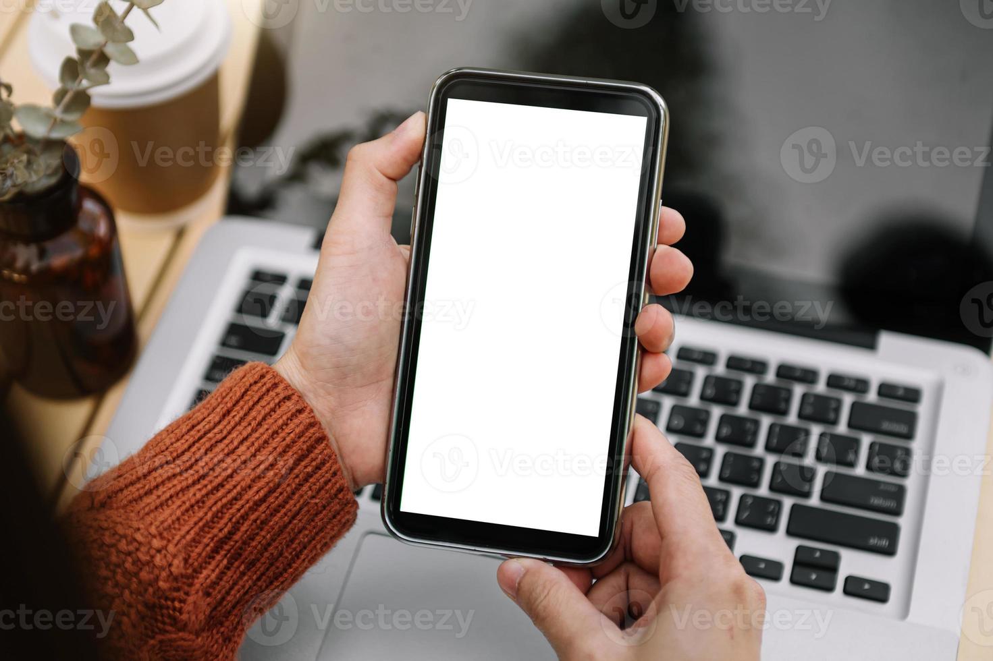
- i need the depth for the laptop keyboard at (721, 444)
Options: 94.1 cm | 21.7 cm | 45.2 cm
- 45.2 cm
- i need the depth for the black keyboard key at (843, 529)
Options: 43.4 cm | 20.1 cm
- 43.4 cm
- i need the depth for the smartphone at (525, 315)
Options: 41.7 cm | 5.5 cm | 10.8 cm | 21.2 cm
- 41.7 cm
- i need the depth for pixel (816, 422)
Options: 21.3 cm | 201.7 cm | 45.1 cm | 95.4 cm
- 45.1 cm
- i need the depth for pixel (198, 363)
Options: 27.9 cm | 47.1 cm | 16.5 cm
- 47.1 cm
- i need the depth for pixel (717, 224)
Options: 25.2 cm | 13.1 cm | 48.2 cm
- 48.2 cm
